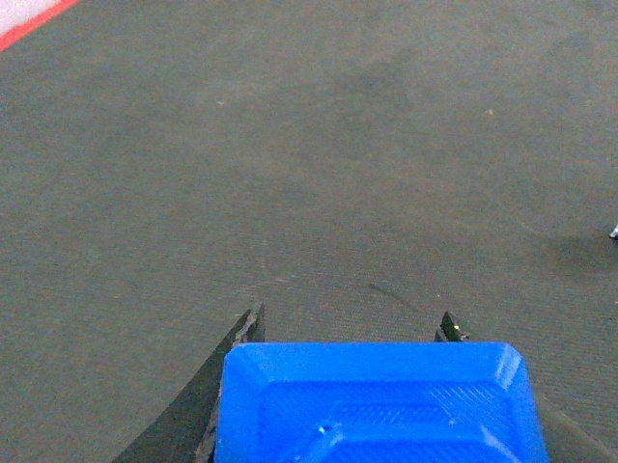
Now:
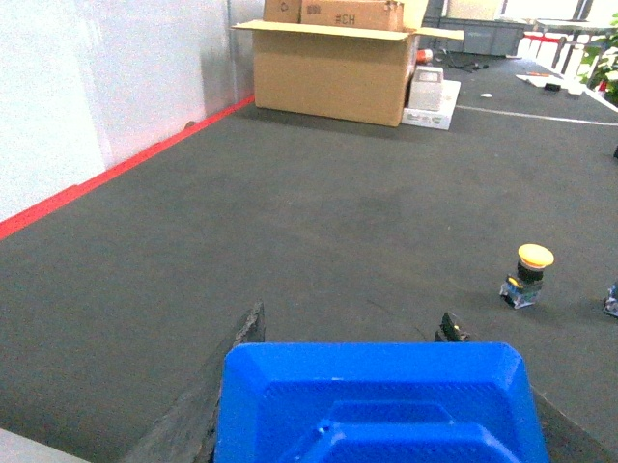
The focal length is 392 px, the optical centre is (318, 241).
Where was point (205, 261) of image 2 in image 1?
[67, 244]
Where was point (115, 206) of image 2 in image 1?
out of view
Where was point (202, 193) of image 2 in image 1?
[75, 105]
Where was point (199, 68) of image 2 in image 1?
out of view
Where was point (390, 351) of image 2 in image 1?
on the gripper
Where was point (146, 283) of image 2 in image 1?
out of view
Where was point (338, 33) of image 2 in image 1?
out of view
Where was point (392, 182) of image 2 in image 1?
[384, 43]
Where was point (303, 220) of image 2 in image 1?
[244, 131]
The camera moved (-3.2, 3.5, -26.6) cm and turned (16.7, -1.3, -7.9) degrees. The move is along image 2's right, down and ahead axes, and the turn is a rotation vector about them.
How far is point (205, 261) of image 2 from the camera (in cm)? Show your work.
Same point in image 1: (67, 244)
Lens distortion: small
With the camera's turn undone = (67, 244) rotated by (-16.7, 1.3, 7.9) degrees = (66, 325)
Parallax in x = 66 - 205 = -139 px
Pixels from centre = 66 - 318 = -252 px
Depth = (focal length * move right - pixels from centre * move ahead) / parallax = (392 * (-3.2) - (-252) * (-26.6)) / (-139) = (-1254.4 - 6703.2) / (-139) = -7957.6 / (-139) = 57.2 cm
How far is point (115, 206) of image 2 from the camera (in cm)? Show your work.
Same point in image 1: out of view, so can't triangulate
Depth: about 69.9 cm
